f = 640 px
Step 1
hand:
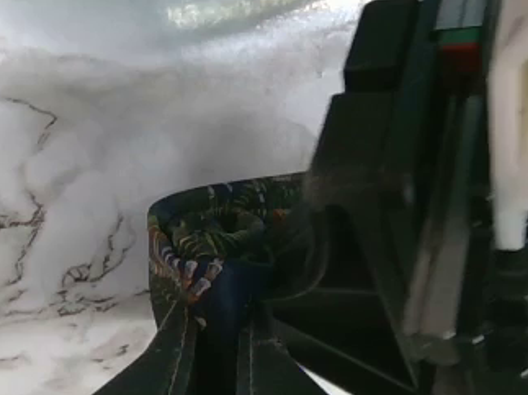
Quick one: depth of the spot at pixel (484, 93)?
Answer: The spot at pixel (484, 93) appears at a camera distance of 10.4 cm.
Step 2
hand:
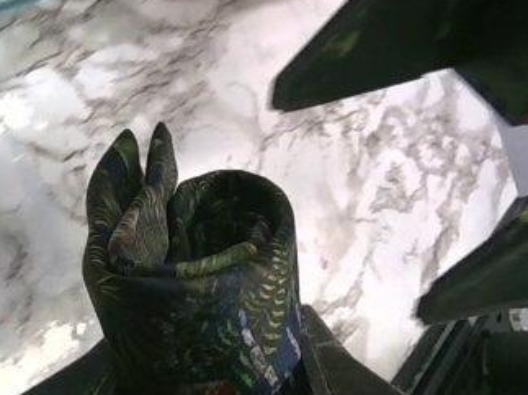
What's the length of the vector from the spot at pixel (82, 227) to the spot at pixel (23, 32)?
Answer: From the spot at pixel (82, 227) to the spot at pixel (23, 32) it is 8.9 cm.
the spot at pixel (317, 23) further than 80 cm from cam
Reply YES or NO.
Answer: NO.
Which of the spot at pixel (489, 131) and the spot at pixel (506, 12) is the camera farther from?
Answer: Of the spot at pixel (489, 131) and the spot at pixel (506, 12), the camera is farther from the spot at pixel (489, 131).
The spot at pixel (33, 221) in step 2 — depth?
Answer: The camera is separated from the spot at pixel (33, 221) in step 2 by 26.6 cm.
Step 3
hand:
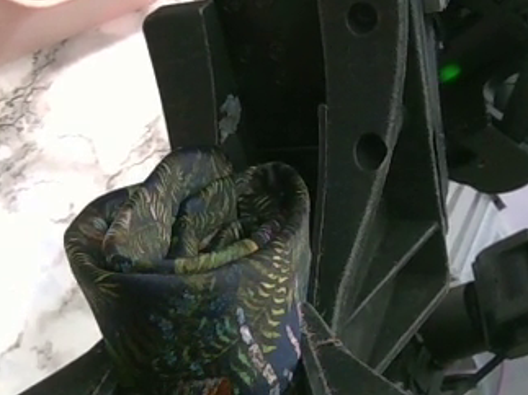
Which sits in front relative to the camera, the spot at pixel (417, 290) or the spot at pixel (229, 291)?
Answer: Of the spot at pixel (229, 291) and the spot at pixel (417, 290), the one nearer the lens is the spot at pixel (229, 291).
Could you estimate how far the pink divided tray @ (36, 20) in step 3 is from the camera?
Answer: In camera coordinates, the pink divided tray @ (36, 20) in step 3 has a depth of 34.3 cm.
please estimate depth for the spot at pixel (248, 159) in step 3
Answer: The z-distance from the camera to the spot at pixel (248, 159) in step 3 is 19.7 cm.
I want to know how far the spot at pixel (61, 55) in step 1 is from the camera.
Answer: The estimated depth of the spot at pixel (61, 55) in step 1 from the camera is 18.3 cm.
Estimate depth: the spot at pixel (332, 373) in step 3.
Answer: In camera coordinates, the spot at pixel (332, 373) in step 3 has a depth of 9.7 cm.
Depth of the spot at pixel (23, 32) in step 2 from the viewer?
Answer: The distance between the lens and the spot at pixel (23, 32) in step 2 is 28.1 cm.
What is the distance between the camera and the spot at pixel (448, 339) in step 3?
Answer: The spot at pixel (448, 339) in step 3 sits 54.5 cm from the camera.
